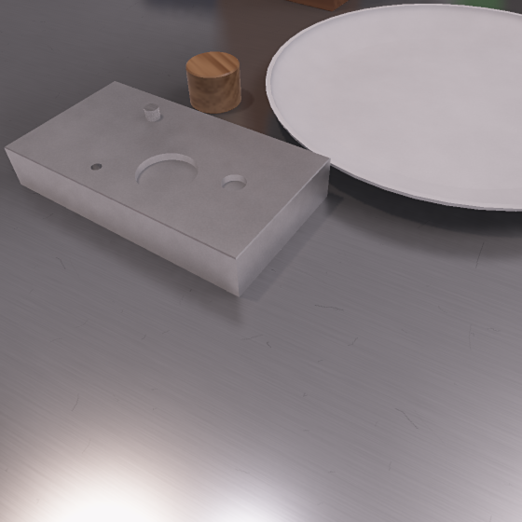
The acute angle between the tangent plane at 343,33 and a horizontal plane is 24 deg.
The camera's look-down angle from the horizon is 47 deg.
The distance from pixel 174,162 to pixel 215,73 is 3.4 inches.
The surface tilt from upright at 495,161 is 90 deg.
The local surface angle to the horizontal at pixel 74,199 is 90 deg.
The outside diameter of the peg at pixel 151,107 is 0.3 inches.
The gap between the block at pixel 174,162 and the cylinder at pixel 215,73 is 1.2 inches.
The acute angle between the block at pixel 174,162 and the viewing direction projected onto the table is 55 deg.
